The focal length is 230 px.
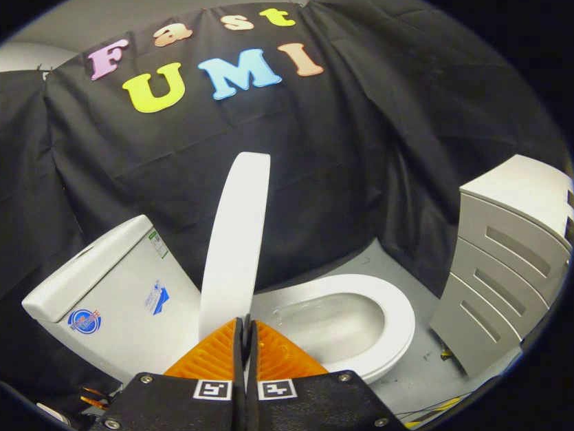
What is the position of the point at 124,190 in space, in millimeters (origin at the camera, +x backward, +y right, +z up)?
(-820, -725, 143)

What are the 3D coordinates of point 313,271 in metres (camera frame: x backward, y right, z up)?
(-1.221, 0.153, -0.355)

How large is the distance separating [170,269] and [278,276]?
2.666 ft

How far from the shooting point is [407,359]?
482mm

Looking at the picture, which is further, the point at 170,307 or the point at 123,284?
the point at 170,307

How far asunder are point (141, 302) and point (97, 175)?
0.873 metres

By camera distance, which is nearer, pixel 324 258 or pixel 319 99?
pixel 319 99

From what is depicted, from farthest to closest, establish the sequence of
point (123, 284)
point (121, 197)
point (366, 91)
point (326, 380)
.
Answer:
point (366, 91) > point (121, 197) > point (123, 284) > point (326, 380)

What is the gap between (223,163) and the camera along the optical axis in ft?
3.154

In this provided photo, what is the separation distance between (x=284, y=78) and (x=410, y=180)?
2.794 ft

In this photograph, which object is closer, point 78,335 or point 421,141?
point 78,335

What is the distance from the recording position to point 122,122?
76.4 centimetres

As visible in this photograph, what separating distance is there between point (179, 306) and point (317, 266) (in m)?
0.948

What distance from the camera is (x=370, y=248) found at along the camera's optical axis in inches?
50.54

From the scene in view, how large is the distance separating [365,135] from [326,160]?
294 millimetres

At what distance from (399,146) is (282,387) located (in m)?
1.173

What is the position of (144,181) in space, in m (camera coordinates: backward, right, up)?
(-0.851, -0.625, 0.185)

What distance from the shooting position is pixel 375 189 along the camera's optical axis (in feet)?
4.018

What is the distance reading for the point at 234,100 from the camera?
924 mm

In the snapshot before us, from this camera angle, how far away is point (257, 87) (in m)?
0.945

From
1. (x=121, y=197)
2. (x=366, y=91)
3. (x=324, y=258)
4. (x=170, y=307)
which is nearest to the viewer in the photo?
(x=170, y=307)

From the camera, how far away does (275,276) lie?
1.147 meters

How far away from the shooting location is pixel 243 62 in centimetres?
89.7
